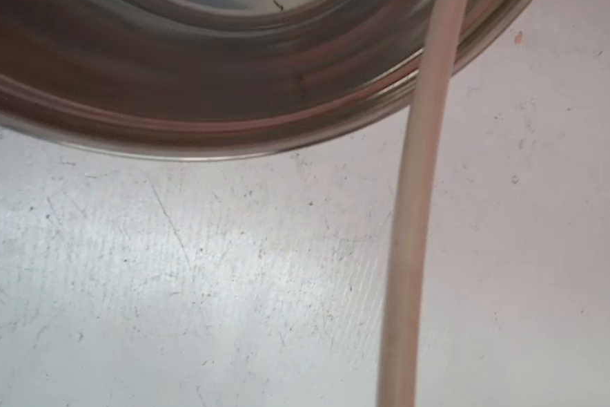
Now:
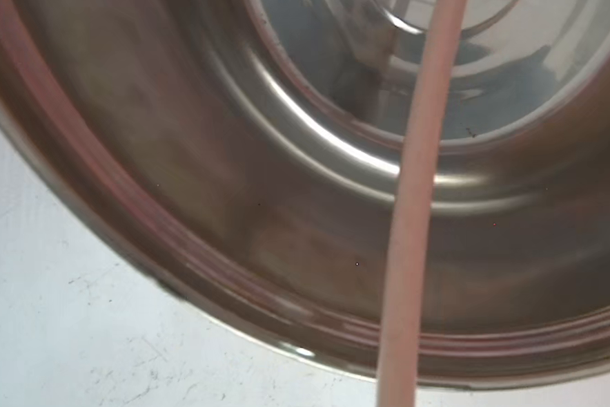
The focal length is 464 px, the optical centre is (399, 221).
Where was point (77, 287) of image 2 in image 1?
out of view
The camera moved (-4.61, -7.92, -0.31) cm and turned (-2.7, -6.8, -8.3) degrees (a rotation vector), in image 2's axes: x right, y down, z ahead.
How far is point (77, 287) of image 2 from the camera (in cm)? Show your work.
Match in image 1: out of view, so can't triangulate
Estimated depth: about 26.3 cm
